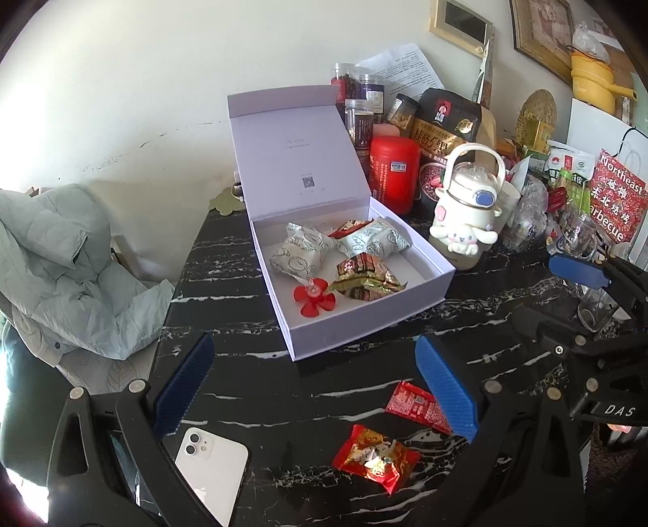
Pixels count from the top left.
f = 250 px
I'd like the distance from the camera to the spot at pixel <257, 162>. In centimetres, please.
40 cm
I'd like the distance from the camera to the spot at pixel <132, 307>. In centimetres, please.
57 cm
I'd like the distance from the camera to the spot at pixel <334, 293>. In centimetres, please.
34 cm
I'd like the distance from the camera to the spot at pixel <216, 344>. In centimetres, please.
28 cm
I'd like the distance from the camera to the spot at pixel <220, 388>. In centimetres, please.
23 cm
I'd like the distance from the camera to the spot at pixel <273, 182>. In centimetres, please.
40 cm
